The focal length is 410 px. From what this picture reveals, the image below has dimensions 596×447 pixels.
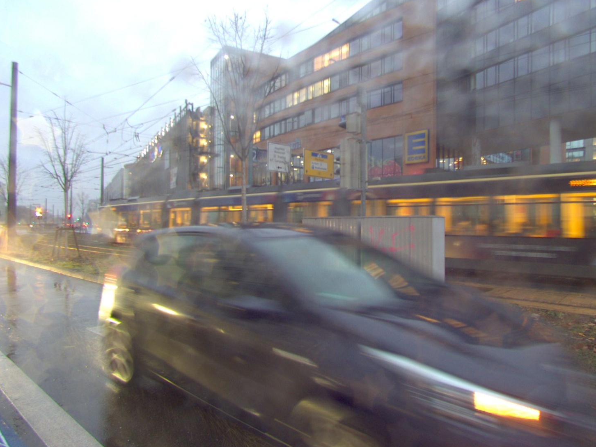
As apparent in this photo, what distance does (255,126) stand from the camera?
8388 mm

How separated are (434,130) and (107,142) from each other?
91.9 feet

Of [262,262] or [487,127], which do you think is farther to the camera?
[487,127]

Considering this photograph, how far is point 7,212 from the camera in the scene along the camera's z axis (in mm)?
24680

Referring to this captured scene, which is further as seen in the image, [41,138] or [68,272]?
[41,138]

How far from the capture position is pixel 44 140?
16775 millimetres

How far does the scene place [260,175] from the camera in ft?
204

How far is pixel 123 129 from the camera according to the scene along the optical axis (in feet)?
73.7

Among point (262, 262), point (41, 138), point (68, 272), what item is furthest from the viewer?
point (41, 138)

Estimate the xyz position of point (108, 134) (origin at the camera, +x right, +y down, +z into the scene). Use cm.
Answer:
(-1146, -528, 2532)

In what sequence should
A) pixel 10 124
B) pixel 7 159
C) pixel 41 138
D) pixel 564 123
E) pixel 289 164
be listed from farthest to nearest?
pixel 564 123, pixel 289 164, pixel 7 159, pixel 10 124, pixel 41 138

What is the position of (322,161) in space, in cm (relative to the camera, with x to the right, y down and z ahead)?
(208, -505, 3394)

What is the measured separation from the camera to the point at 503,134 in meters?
37.5

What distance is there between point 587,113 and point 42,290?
3619 cm

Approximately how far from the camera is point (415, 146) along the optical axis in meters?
39.0

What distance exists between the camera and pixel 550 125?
33.9m

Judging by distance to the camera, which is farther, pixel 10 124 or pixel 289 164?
pixel 289 164

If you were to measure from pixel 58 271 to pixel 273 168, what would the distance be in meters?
19.3

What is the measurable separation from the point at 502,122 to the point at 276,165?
20.4 metres

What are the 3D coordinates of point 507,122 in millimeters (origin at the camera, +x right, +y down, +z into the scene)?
(18084, -8445, 34279)

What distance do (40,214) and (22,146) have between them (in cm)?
5434

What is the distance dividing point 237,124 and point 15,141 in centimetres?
1949

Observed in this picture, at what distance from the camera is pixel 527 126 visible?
34.4m
